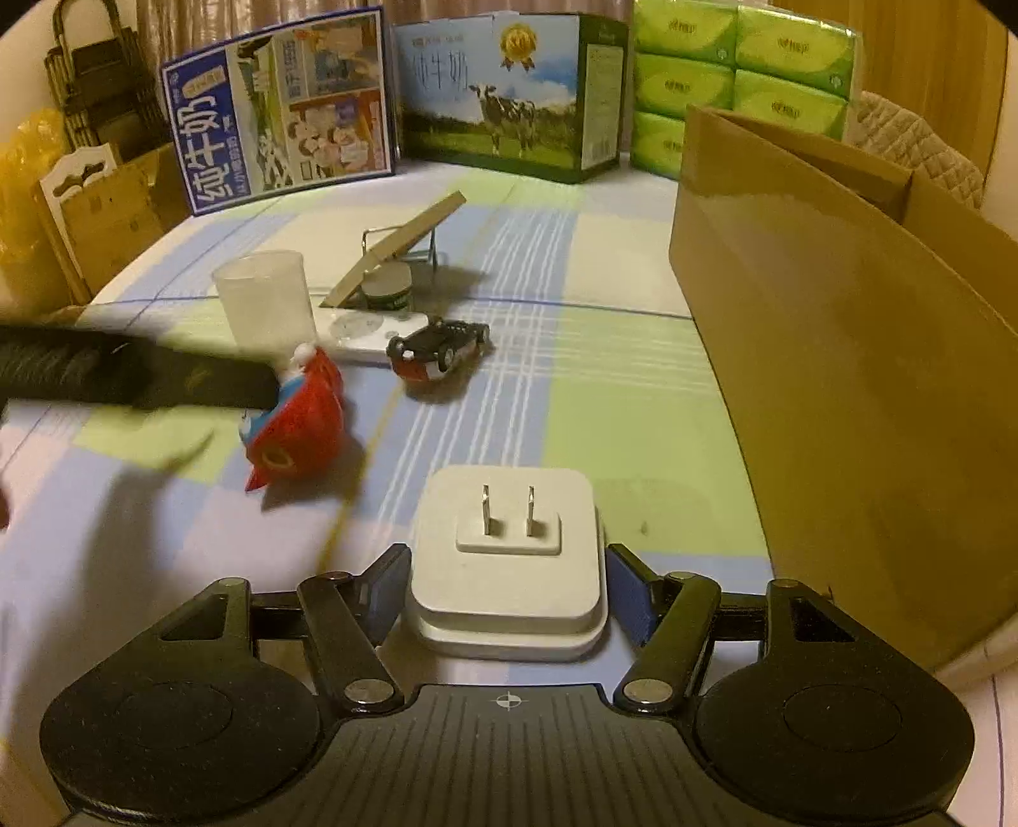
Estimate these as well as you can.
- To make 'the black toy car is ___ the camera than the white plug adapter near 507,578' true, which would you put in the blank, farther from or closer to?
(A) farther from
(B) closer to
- (A) farther from
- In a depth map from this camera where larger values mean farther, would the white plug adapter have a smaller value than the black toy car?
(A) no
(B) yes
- (B) yes
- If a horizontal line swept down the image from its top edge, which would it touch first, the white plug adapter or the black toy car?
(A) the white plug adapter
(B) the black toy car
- (B) the black toy car
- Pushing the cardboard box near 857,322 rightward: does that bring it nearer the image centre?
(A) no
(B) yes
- (A) no
